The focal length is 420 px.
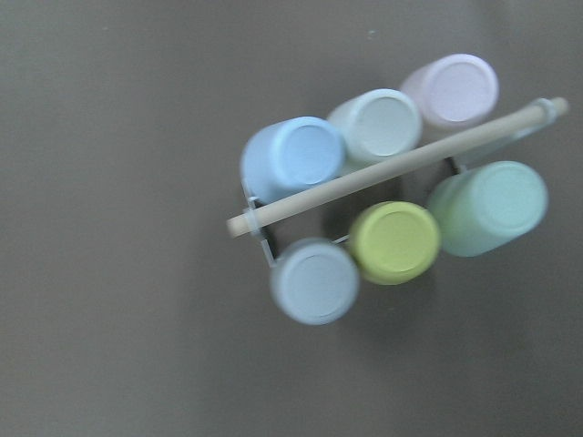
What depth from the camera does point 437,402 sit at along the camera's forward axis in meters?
0.444

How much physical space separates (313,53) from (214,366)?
1.132 ft

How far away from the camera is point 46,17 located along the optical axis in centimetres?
43.6

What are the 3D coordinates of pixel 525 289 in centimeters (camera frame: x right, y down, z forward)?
(25.1, 7.4, 45.5)

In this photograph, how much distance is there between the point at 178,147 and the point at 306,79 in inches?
6.03

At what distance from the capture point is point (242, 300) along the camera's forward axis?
0.439 metres

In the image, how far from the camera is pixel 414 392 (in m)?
0.443

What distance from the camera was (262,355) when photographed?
437 mm

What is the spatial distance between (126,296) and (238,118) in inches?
8.65

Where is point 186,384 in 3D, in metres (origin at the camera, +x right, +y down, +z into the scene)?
(-0.109, 0.170, 0.439)

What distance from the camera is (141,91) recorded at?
0.445 m

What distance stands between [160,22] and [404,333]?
416 millimetres

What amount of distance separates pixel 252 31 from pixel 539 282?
0.409 m

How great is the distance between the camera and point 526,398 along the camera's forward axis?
0.452 meters

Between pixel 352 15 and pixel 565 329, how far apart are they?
1.342ft

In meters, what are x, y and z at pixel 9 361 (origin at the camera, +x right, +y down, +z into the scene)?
(-0.288, 0.144, 0.429)

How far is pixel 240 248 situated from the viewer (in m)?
0.441

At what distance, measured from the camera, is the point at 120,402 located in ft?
1.426
